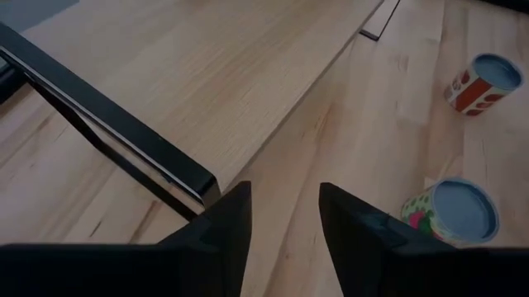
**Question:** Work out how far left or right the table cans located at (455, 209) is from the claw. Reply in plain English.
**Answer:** To line the gripper up with the table cans located at (455, 209), it needs to move 17.4 centimetres to the right.

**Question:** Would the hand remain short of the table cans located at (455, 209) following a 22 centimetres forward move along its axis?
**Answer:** No.

